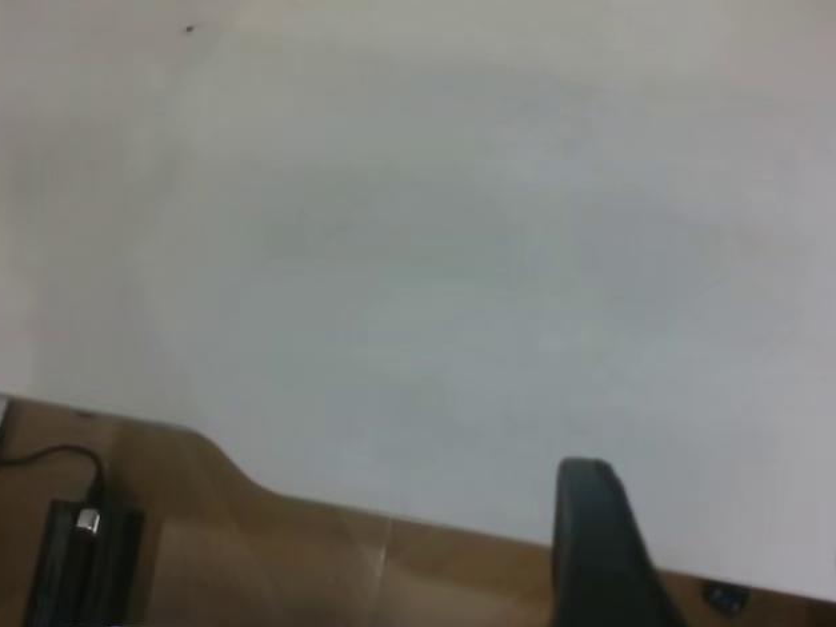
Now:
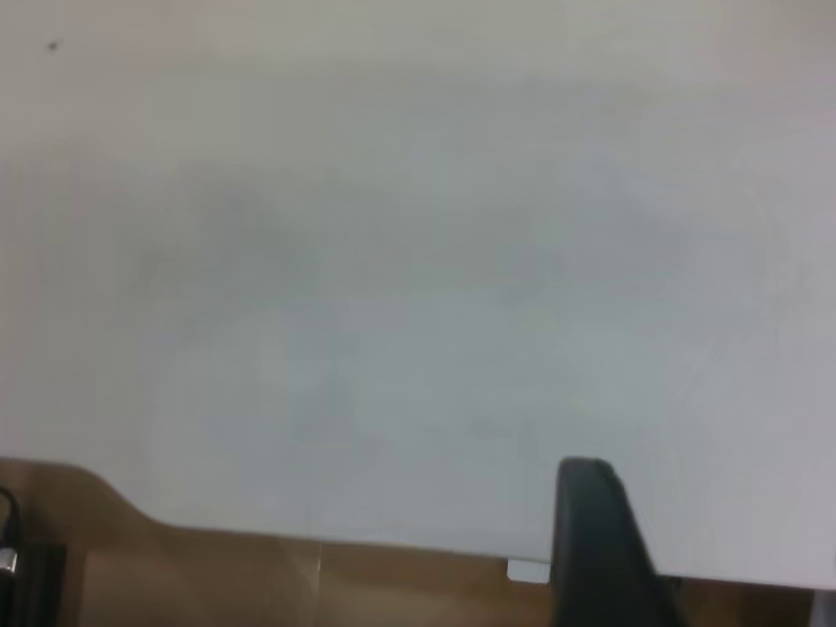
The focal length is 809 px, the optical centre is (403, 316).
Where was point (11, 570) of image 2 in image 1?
[92, 530]
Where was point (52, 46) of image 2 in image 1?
[188, 28]
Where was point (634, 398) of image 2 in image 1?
[739, 407]
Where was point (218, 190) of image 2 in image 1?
[336, 176]
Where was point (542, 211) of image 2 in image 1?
[654, 214]
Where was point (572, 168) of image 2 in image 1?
[688, 173]
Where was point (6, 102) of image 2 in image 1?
[142, 82]
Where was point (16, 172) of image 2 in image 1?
[149, 150]
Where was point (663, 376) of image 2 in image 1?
[770, 388]
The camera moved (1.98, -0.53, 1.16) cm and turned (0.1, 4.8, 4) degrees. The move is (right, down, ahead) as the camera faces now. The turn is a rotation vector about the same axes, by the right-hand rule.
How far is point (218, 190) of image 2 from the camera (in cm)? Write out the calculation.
Match in image 1: (336, 176)
Lens distortion: small
Corrected for the turn = (336, 176) rotated by (-0.1, -4.8, -4) degrees = (257, 183)
Disparity in x = 257 - 218 = 39 px
Pixels from centre = 257 - 403 = -146 px
Depth = (focal length * move right - pixels from centre * move ahead) / disparity = (809 * 1.98 - (-146) * 1.16) / 39 = (1601.82 - (-169.36)) / 39 = 1771.18 / 39 = 45.4 cm
